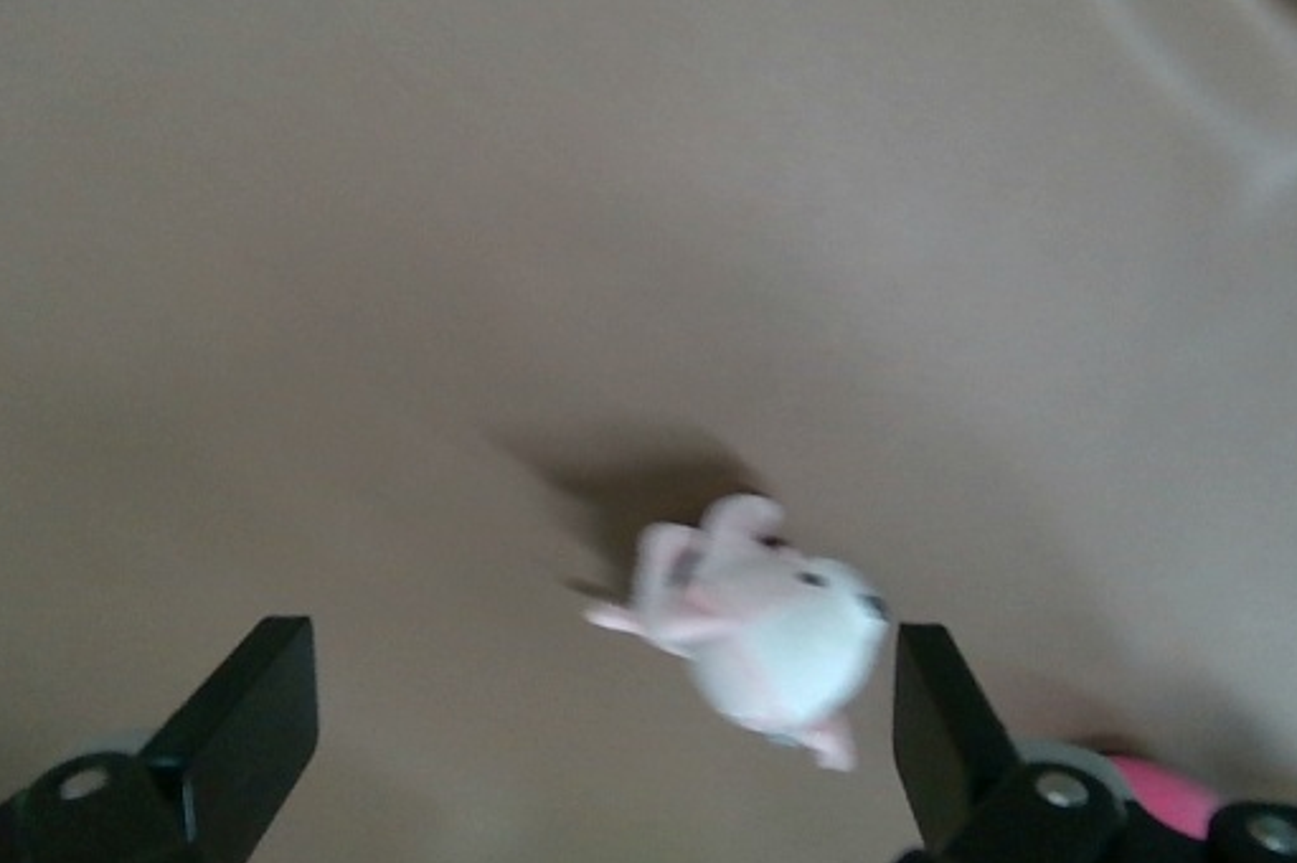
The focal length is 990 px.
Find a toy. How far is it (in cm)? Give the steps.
Pixel: (775, 630)
Opposite edges: (642, 533), (860, 688)
Apparent size = √((860 - 642)² + (688 - 533)²) = 267 px
Real size ≈ 17.1 cm
Distance = focal length × real size / apparent size = 990 × 17.1 / 267 = 63.4 cm
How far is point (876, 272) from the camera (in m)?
0.63
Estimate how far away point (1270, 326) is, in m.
0.69
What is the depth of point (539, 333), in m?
0.61
